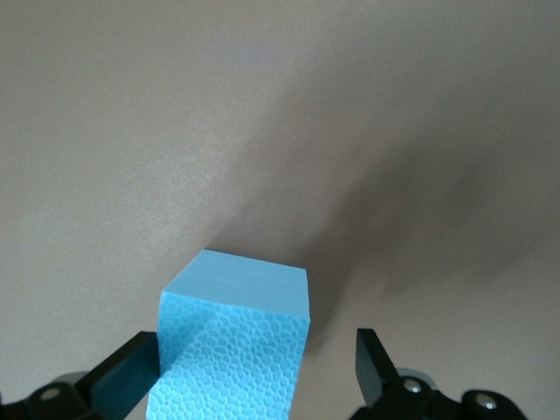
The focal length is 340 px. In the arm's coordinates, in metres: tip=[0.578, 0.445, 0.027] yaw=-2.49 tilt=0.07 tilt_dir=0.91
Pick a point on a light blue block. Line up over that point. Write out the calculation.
Light blue block: at (234, 323)
Where the gripper would land: (259, 334)
Offset right in the image ≈ -0.006 m
Offset up in the image ≈ 0.020 m
Image right, in the arm's axes = (cos(yaw), sin(yaw)) = (cos(-2.49), sin(-2.49)) = (-0.795, -0.606)
Image up, in the arm's axes = (-sin(yaw), cos(yaw)) = (0.606, -0.795)
Move = offset right × image right + offset up × image up = -0.006 × (-0.795, -0.606) + 0.020 × (0.606, -0.795) = (0.017, -0.012) m
Target = tip + move = (0.578, 0.445) + (0.017, -0.012) = (0.595, 0.433) m
Length of the move = √(0.017² + (-0.012)²) = 0.021 m
Lined up already (within 0.02 m)? 0.021 ≥ 0.02, so no
